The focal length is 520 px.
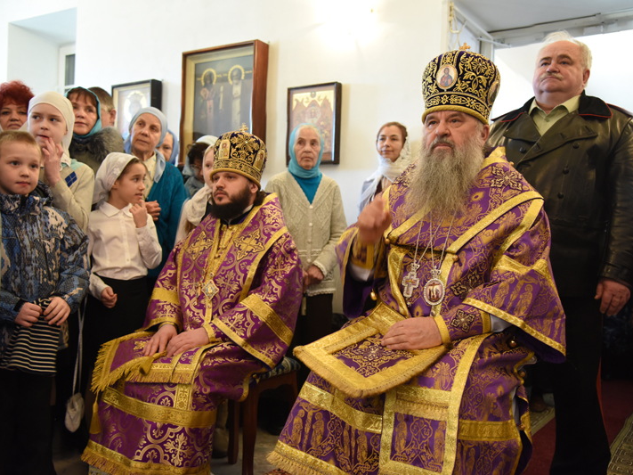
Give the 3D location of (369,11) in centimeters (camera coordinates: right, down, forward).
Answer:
(52, -220, 509)

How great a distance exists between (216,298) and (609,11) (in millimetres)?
4292

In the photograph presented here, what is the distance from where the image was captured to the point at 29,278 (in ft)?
8.63

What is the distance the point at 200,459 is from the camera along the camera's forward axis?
8.30 ft

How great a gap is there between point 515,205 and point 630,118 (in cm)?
98

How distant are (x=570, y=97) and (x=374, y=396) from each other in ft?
6.35

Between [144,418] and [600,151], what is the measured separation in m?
2.60

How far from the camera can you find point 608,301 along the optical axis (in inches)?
97.5

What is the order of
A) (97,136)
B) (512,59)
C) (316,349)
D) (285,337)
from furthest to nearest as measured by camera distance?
1. (512,59)
2. (97,136)
3. (285,337)
4. (316,349)

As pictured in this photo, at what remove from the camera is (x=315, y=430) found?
2.05m

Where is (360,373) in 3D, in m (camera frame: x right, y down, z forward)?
(0.16, 0.50, 1.92)

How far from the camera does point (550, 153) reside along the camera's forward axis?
105 inches

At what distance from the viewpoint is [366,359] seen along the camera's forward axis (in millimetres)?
2030

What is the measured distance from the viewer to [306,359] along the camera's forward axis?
2038mm

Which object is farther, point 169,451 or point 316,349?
point 169,451

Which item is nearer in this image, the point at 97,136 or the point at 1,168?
the point at 1,168

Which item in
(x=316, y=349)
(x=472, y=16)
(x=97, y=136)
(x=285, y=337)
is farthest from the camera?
(x=472, y=16)

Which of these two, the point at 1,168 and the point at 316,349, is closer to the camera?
the point at 316,349

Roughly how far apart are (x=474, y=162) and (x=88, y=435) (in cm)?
283

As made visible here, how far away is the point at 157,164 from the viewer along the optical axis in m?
4.05

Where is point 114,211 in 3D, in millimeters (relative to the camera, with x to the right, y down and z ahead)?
(-1267, -162, 3309)

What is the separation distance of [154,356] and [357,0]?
13.3 ft

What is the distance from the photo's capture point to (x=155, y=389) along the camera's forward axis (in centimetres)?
259
